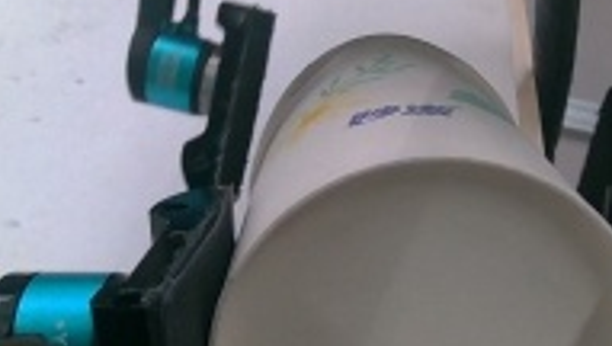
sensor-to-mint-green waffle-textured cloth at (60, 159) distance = no mint-green waffle-textured cloth visible
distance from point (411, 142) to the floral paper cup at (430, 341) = 0.9 in
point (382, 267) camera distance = 3.2 in
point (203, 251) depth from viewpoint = 3.5 in
